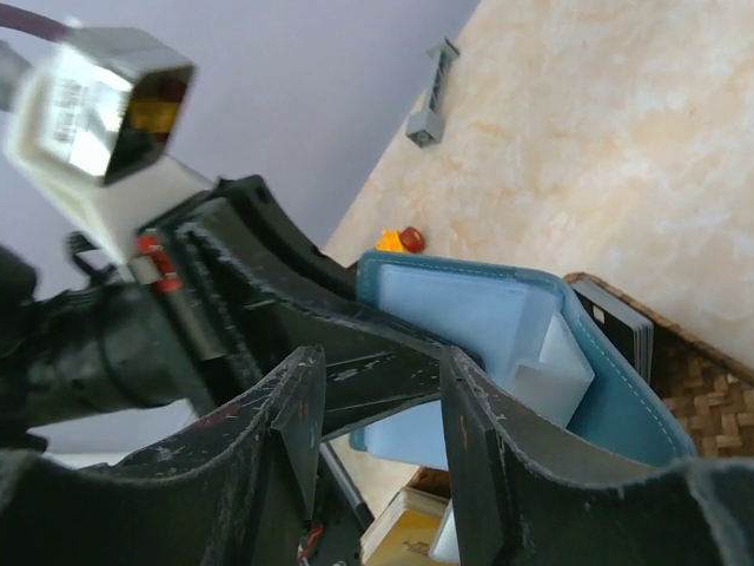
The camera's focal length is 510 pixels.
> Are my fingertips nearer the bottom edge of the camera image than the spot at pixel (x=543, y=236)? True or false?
True.
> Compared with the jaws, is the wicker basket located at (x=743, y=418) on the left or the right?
Right.
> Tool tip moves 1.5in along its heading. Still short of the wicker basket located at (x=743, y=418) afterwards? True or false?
True.
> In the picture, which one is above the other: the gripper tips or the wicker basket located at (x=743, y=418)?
The gripper tips.
